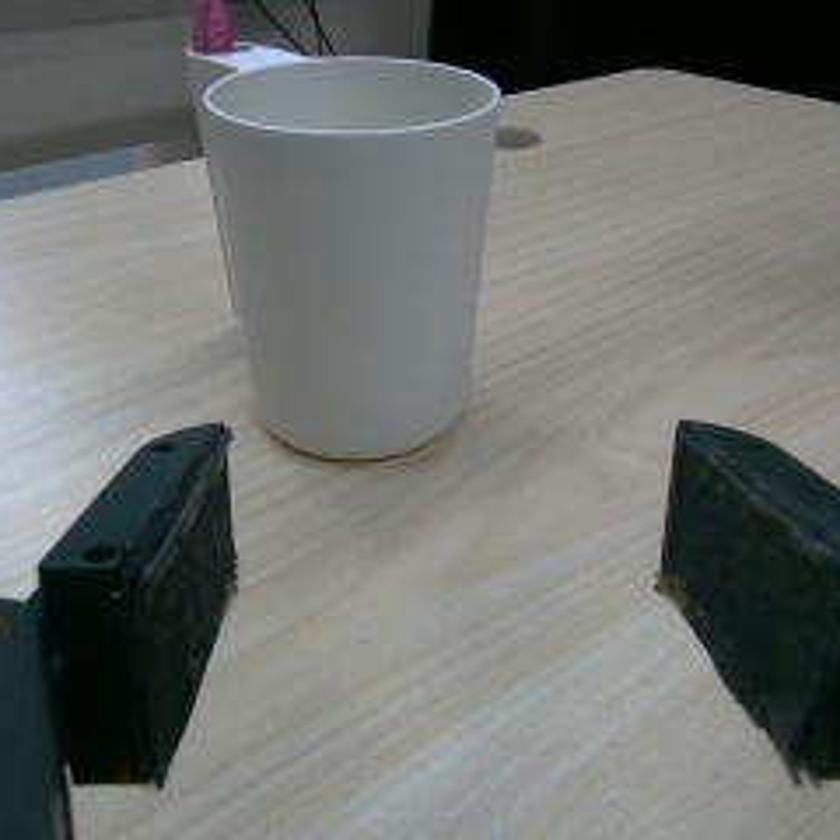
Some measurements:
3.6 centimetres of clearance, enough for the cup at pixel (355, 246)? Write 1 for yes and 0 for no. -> 0
